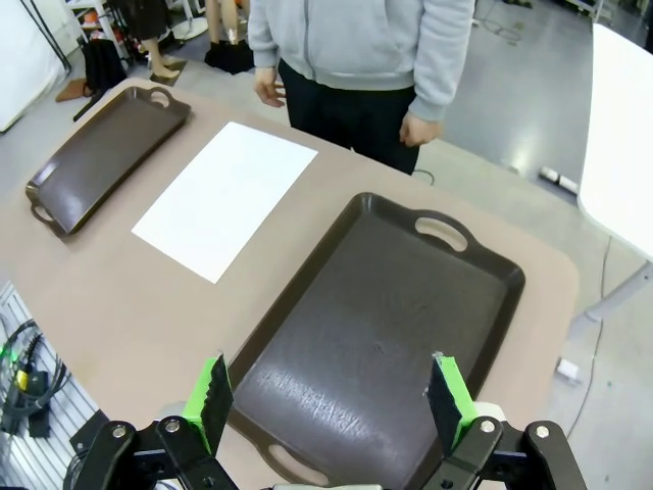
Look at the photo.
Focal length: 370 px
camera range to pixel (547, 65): 230.2 cm.
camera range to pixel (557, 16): 281.0 cm.
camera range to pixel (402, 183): 60.8 cm.
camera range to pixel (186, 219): 60.2 cm.
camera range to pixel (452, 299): 49.9 cm.
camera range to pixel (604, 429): 111.9 cm.
